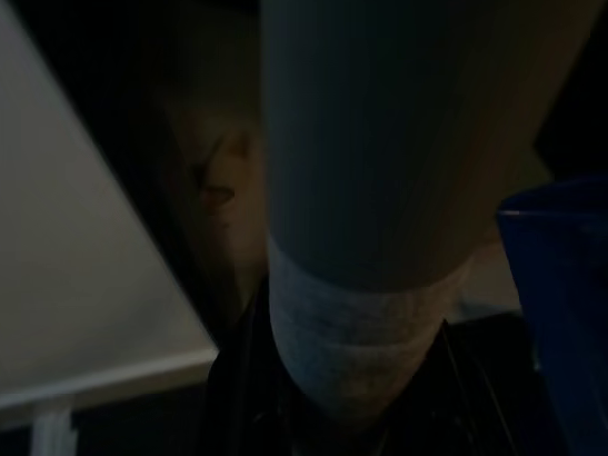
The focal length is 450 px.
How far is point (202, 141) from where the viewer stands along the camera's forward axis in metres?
0.782

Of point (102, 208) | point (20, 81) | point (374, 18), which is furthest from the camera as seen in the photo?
point (102, 208)

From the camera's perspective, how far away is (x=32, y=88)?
325mm

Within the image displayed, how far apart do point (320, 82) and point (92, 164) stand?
15.52 inches

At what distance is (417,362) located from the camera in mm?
65

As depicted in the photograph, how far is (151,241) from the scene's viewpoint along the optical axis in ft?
1.664

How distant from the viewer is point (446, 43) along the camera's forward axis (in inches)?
1.61

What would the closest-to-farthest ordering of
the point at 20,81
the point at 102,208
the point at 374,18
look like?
1. the point at 374,18
2. the point at 20,81
3. the point at 102,208

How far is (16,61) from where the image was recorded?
12.18 inches

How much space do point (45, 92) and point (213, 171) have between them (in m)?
0.486

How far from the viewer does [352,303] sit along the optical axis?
0.177 ft

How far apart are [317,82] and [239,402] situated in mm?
45

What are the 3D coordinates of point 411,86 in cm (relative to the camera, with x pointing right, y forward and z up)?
(1.0, 4.3, 1.3)

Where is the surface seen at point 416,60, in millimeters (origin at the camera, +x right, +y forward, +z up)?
(10, 42, 15)

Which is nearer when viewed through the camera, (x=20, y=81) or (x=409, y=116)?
(x=409, y=116)

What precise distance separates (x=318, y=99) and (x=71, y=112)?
368 mm

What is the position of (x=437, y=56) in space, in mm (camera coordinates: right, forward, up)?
(12, 41, 16)

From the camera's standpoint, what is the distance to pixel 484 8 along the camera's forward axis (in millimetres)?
40

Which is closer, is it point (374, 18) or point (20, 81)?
point (374, 18)

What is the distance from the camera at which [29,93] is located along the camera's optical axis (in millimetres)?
325

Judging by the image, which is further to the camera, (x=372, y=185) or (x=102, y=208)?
(x=102, y=208)

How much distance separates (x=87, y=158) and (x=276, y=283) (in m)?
0.377

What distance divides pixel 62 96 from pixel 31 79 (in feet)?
0.086
